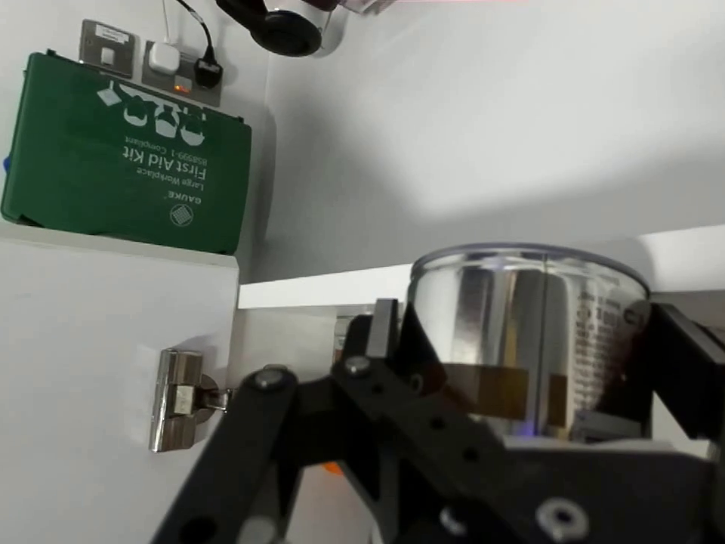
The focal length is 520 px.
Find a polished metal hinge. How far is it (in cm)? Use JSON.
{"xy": [191, 397], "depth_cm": 35.1}
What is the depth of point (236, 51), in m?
1.067
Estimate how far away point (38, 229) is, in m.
0.330
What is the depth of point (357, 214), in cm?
77.3
